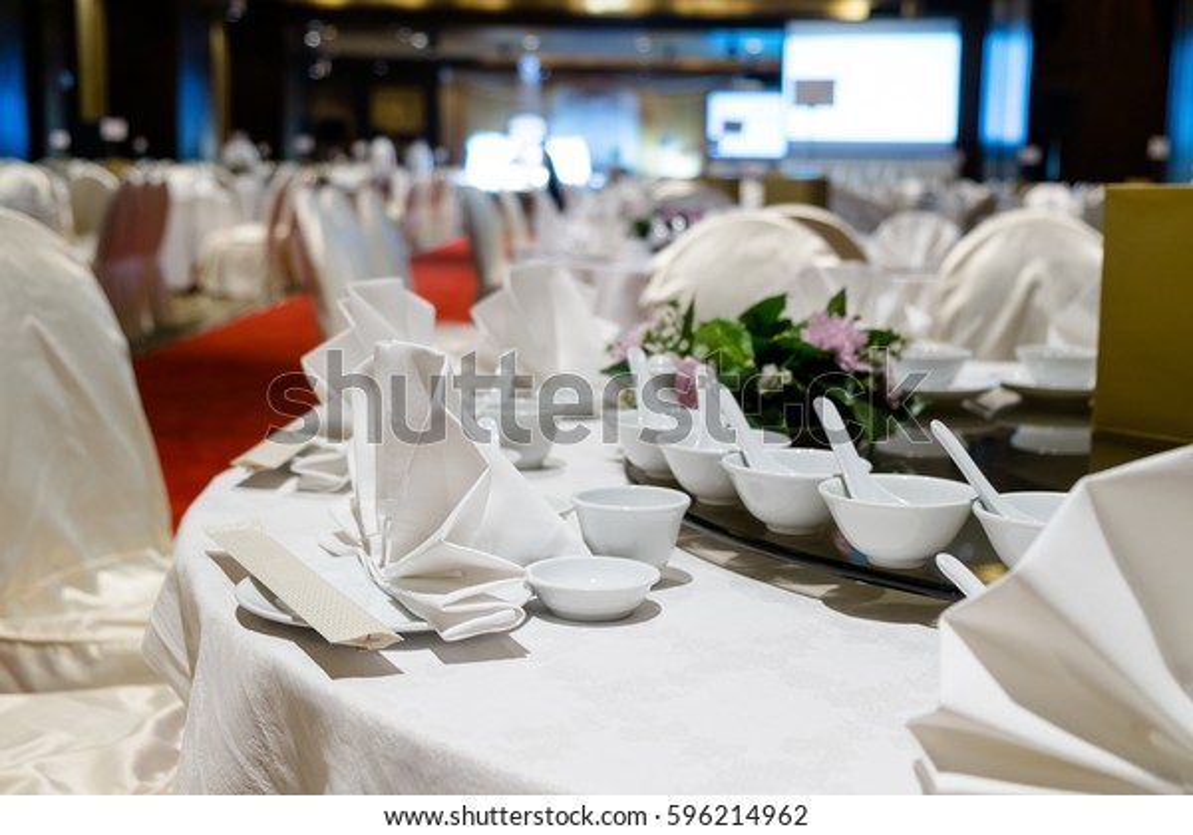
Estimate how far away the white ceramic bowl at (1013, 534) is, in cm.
100.7
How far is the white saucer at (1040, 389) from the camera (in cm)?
194.7
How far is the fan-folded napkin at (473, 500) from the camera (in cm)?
103.5
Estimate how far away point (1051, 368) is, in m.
1.988
